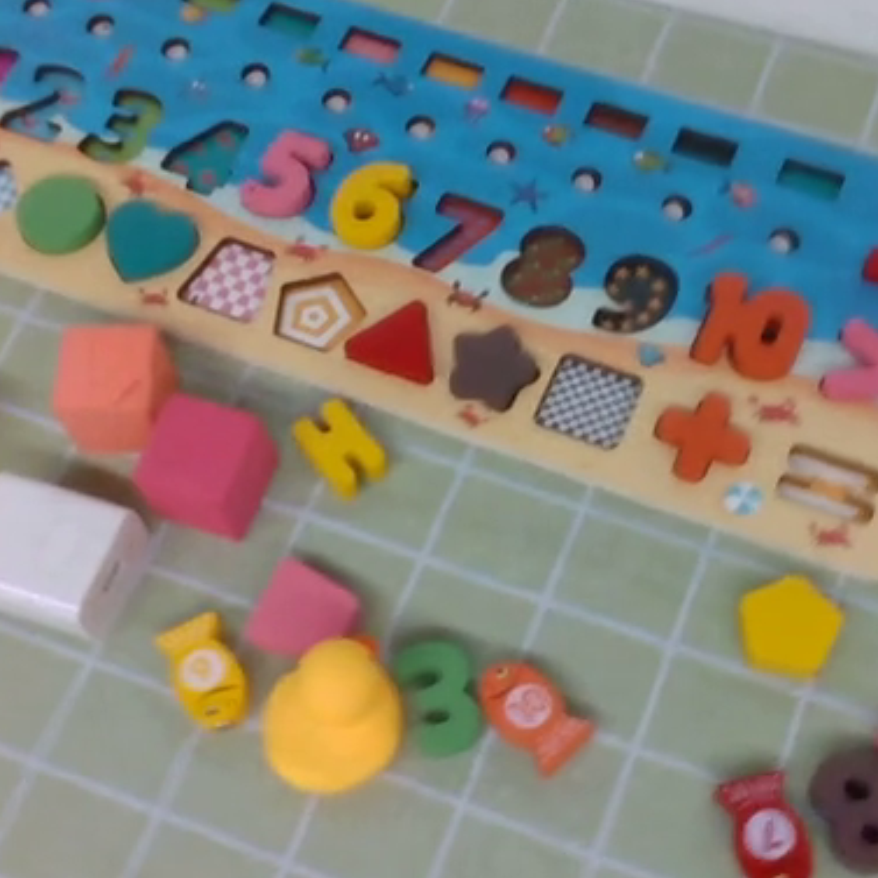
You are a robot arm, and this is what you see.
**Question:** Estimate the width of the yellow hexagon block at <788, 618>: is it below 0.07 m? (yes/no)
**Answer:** Yes

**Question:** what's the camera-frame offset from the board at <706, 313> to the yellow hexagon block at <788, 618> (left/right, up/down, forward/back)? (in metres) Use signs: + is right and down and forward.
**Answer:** (0.017, 0.118, -0.072)

